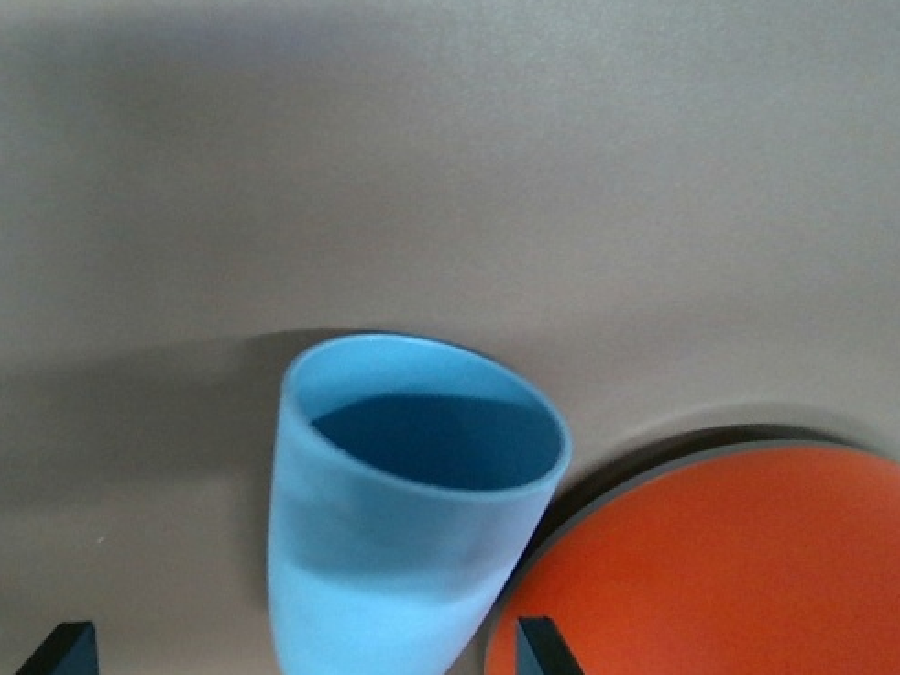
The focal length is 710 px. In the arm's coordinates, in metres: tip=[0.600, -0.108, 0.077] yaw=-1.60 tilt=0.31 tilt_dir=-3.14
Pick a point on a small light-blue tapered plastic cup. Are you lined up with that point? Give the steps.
Small light-blue tapered plastic cup: pixel (396, 523)
Where the gripper would land: (310, 569)
Error right in the picture: about 0.021 m
Error up in the picture: about 0.020 m
Picture right, in the arm's axes = (cos(yaw), sin(yaw)) = (cos(-1.60), sin(-1.60)) = (-0.029, -1.000)
Picture up, in the arm's axes = (-sin(yaw), cos(yaw)) = (1.000, -0.029)
Move = error right * picture right + error up * picture up = 0.021 * (-0.029, -1.000) + 0.020 * (1.000, -0.029) = (0.019, -0.022) m
Goal = tip + move = (0.600, -0.108) + (0.019, -0.022) = (0.619, -0.130) m
Length of the move = sqrt(0.019^2 + (-0.022)^2) = 0.029 m
Lined up (within 0.02 m)? 0.029 >= 0.02, so no
